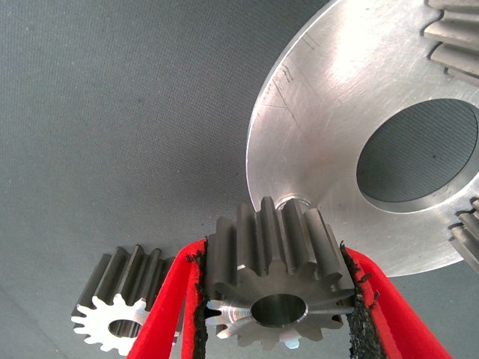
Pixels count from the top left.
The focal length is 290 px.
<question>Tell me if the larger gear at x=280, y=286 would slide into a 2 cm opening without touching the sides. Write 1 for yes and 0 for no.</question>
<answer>0</answer>
